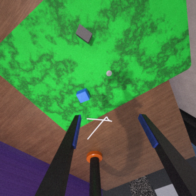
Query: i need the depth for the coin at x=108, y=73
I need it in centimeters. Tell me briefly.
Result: 27.9 cm.
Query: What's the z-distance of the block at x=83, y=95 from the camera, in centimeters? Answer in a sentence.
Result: I'd estimate 27.4 cm.
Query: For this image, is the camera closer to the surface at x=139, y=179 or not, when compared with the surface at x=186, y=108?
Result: nope
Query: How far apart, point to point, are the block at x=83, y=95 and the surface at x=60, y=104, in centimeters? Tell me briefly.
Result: Roughly 11.1 cm.
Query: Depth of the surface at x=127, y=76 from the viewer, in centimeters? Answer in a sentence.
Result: Its depth is about 29.0 cm.
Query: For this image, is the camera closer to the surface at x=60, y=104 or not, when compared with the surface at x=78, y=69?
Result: nope
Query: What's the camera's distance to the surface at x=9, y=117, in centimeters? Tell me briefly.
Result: Roughly 33.3 cm from the viewpoint.
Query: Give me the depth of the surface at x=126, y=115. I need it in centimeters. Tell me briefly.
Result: About 36.6 cm.
